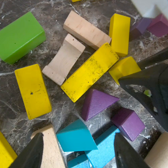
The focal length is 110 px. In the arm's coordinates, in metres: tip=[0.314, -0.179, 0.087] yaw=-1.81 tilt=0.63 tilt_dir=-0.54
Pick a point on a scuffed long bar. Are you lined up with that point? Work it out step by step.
Scuffed long bar: at (89, 72)
Going straight down, the gripper lands at: (67, 117)
Error right in the image: about 0.028 m
Error up in the image: about 0.061 m
Image right, in the arm's axes = (cos(yaw), sin(yaw)) = (cos(-1.81), sin(-1.81)) = (-0.237, -0.972)
Image up, in the arm's axes = (-sin(yaw), cos(yaw)) = (0.972, -0.237)
Move = error right * image right + error up * image up = 0.028 * (-0.237, -0.972) + 0.061 * (0.972, -0.237) = (0.053, -0.042) m
Target = tip + move = (0.314, -0.179) + (0.053, -0.042) = (0.367, -0.221) m
Distance to move = sqrt(0.053^2 + (-0.042)^2) = 0.068 m
Lined up (within 0.02 m)? 0.068 >= 0.02, so no
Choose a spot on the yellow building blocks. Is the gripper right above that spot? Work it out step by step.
Yellow building blocks: at (32, 91)
Going straight down, the gripper lands at: (67, 117)
Error right in the image: about -0.046 m
Error up in the image: about 0.036 m
Image right, in the arm's axes = (cos(yaw), sin(yaw)) = (cos(-1.81), sin(-1.81)) = (-0.237, -0.972)
Image up, in the arm's axes = (-sin(yaw), cos(yaw)) = (0.972, -0.237)
Move = error right * image right + error up * image up = -0.046 * (-0.237, -0.972) + 0.036 * (0.972, -0.237) = (0.046, 0.036) m
Target = tip + move = (0.314, -0.179) + (0.046, 0.036) = (0.360, -0.143) m
Distance to move = sqrt(0.046^2 + 0.036^2) = 0.058 m
Lined up (within 0.02 m)? 0.058 >= 0.02, so no
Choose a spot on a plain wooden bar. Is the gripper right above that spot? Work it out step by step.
Plain wooden bar: at (52, 150)
Going straight down, the gripper lands at: (67, 117)
Error right in the image: about -0.020 m
Error up in the image: about -0.036 m
Image right, in the arm's axes = (cos(yaw), sin(yaw)) = (cos(-1.81), sin(-1.81)) = (-0.237, -0.972)
Image up, in the arm's axes = (-sin(yaw), cos(yaw)) = (0.972, -0.237)
Move = error right * image right + error up * image up = -0.020 * (-0.237, -0.972) + (-0.036) * (0.972, -0.237) = (-0.030, 0.028) m
Target = tip + move = (0.314, -0.179) + (-0.030, 0.028) = (0.284, -0.151) m
Distance to move = sqrt((-0.030)^2 + 0.028^2) = 0.041 m
Lined up (within 0.02 m)? 0.041 >= 0.02, so no
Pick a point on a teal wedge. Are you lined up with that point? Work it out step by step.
Teal wedge: at (75, 139)
Going straight down, the gripper lands at: (67, 117)
Error right in the image: about 0.008 m
Error up in the image: about -0.022 m
Image right, in the arm's axes = (cos(yaw), sin(yaw)) = (cos(-1.81), sin(-1.81)) = (-0.237, -0.972)
Image up, in the arm's axes = (-sin(yaw), cos(yaw)) = (0.972, -0.237)
Move = error right * image right + error up * image up = 0.008 * (-0.237, -0.972) + (-0.022) * (0.972, -0.237) = (-0.023, -0.003) m
Target = tip + move = (0.314, -0.179) + (-0.023, -0.003) = (0.291, -0.182) m
Distance to move = sqrt((-0.023)^2 + (-0.003)^2) = 0.023 m
Lined up (within 0.02 m)? 0.023 >= 0.02, so no
